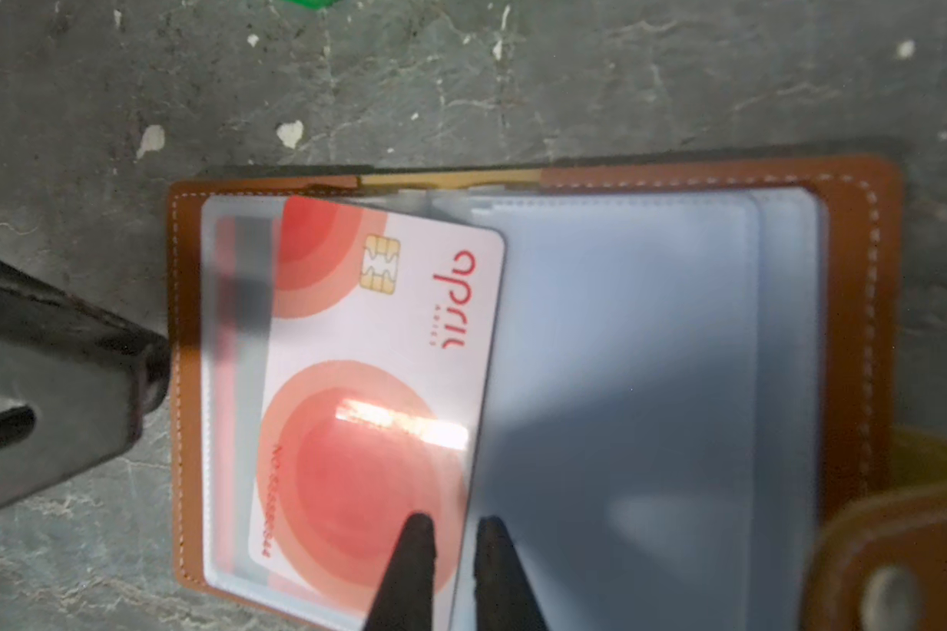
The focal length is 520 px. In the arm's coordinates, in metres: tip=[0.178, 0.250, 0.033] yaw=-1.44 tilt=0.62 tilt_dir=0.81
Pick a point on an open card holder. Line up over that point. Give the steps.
Open card holder: at (858, 277)
Going straight down, the gripper lands at: (479, 502)
Error right in the picture ≈ 0.065 m
Error up in the picture ≈ 0.045 m
Picture right, in the arm's axes = (cos(yaw), sin(yaw)) = (cos(-1.44), sin(-1.44)) = (0.130, -0.991)
Picture up, in the arm's axes = (-sin(yaw), cos(yaw)) = (0.991, 0.130)
Move = error right × picture right + error up × picture up = 0.065 × (0.130, -0.991) + 0.045 × (0.991, 0.130) = (0.053, -0.059) m
Target = tip + move = (0.178, 0.250) + (0.053, -0.059) = (0.231, 0.191) m
Distance to move = √(0.053² + (-0.059)²) = 0.079 m
Lined up to begin with (within 0.02 m)? 0.079 ≥ 0.02, so no
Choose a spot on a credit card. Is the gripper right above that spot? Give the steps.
Credit card: at (388, 342)
Going straight down, the gripper lands at: (479, 502)
Error right in the picture ≈ -0.021 m
Error up in the picture ≈ 0.030 m
Picture right, in the arm's axes = (cos(yaw), sin(yaw)) = (cos(-1.44), sin(-1.44)) = (0.130, -0.991)
Picture up, in the arm's axes = (-sin(yaw), cos(yaw)) = (0.991, 0.130)
Move = error right × picture right + error up × picture up = -0.021 × (0.130, -0.991) + 0.030 × (0.991, 0.130) = (0.027, 0.025) m
Target = tip + move = (0.178, 0.250) + (0.027, 0.025) = (0.205, 0.275) m
Distance to move = √(0.027² + 0.025²) = 0.037 m
Lined up (within 0.02 m)? 0.037 ≥ 0.02, so no
